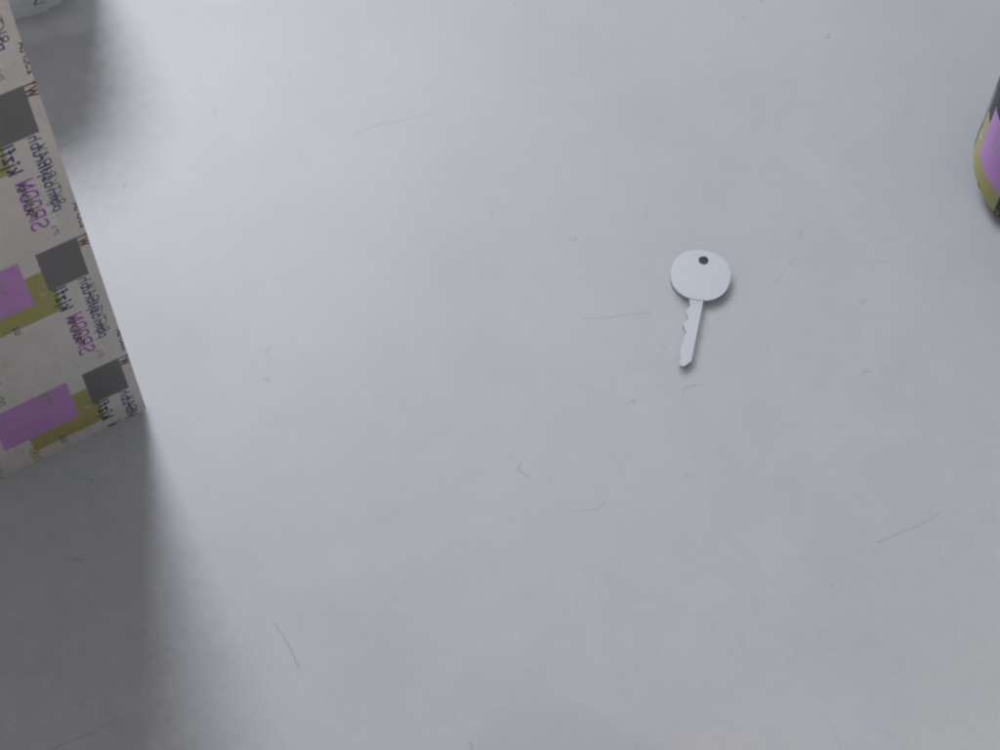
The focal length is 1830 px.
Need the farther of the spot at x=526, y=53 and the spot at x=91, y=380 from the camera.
The spot at x=526, y=53.
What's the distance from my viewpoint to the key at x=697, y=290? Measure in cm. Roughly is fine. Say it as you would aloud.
Seventy-two centimetres.
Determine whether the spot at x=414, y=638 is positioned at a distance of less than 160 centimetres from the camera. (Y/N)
Y.
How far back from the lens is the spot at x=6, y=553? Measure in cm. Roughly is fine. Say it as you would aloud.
Sixty-six centimetres.
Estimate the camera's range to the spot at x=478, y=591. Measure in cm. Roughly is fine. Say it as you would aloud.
Sixty-six centimetres.
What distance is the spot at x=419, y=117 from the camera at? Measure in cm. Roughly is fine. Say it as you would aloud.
Seventy-six centimetres.
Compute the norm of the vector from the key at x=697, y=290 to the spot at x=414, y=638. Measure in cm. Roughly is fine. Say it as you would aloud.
Eighteen centimetres.
